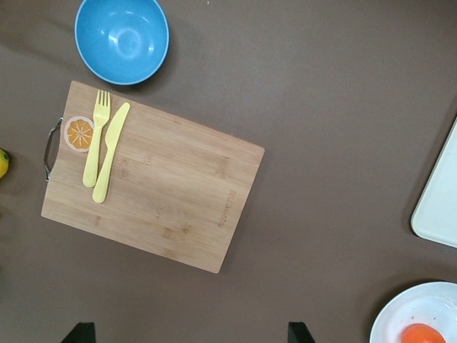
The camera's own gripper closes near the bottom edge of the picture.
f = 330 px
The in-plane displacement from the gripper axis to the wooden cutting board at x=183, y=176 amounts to 4 centimetres left and 8 centimetres up.
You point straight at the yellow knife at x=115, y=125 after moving 15 centimetres left and 16 centimetres up.
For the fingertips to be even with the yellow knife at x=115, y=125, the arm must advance 38 centimetres.
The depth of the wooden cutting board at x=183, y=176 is 55 centimetres.
